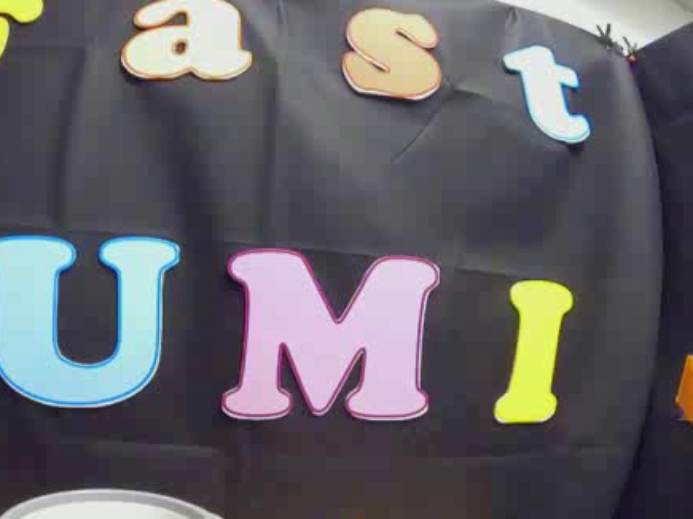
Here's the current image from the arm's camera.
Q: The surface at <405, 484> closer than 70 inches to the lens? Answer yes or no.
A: Yes
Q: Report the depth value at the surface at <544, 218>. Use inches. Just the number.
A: 38.0
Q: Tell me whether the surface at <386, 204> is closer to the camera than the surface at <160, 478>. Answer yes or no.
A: No
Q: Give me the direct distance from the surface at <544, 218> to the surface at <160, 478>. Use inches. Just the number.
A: 34.7
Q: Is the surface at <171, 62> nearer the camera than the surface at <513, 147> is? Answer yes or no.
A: Yes
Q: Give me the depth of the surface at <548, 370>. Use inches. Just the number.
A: 35.6
